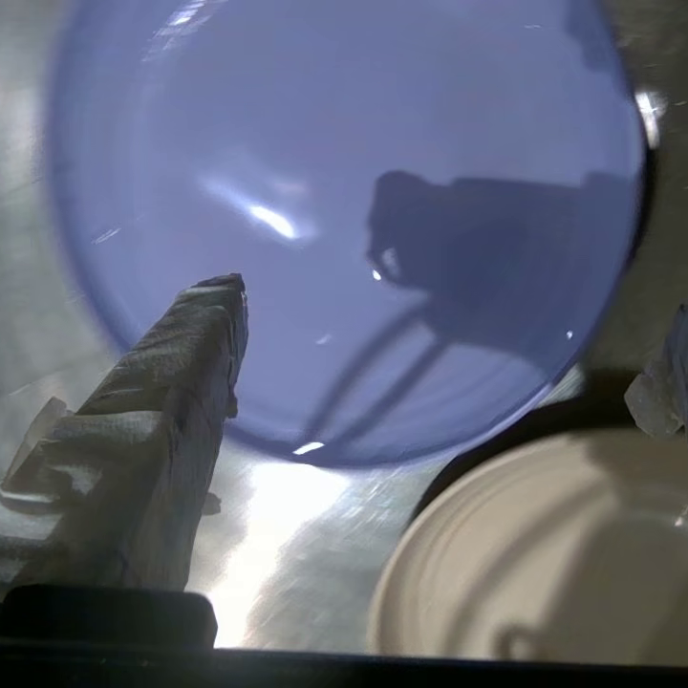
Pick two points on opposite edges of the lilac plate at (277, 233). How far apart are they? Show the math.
True size ≈ 19.5 cm
Opposite edges: (62, 233), (634, 233)
Apparent size = 634 - 62 = 572 px
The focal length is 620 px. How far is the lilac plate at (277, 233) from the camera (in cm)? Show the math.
Depth = focal length · true size / apparent size = 620 · 19.5 / 572 = 21.1 cm
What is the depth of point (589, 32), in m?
0.175
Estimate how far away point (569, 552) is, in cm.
23.9
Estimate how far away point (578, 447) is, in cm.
21.6
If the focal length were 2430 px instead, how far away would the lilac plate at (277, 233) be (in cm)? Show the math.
Depth = focal length · true size / apparent size = 2430 · 19.5 / 572 = 82.8 cm
